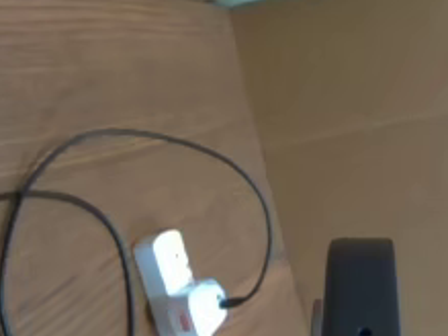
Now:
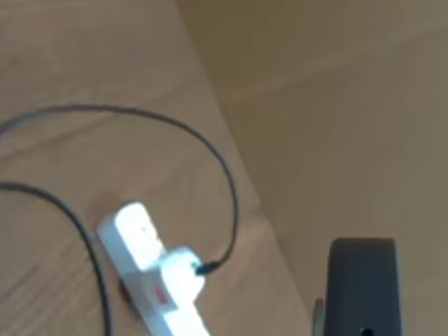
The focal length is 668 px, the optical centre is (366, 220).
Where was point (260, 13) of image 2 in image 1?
[315, 68]
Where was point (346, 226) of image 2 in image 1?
hidden
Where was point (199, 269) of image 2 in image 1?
[223, 302]
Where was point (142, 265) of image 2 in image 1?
[170, 290]
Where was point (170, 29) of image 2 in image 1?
[228, 71]
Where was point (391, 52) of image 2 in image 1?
[434, 122]
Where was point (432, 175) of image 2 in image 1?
out of view
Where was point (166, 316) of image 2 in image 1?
out of view
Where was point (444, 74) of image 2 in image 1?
out of view
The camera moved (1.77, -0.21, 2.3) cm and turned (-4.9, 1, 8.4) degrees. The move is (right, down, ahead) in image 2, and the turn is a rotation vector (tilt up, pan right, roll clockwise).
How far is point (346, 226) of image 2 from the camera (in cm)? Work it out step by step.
In image 1: hidden, so can't triangulate
Estimated depth ~ 103.7 cm
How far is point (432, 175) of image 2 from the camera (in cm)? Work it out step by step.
In image 1: out of view, so can't triangulate
Estimated depth ~ 98.8 cm
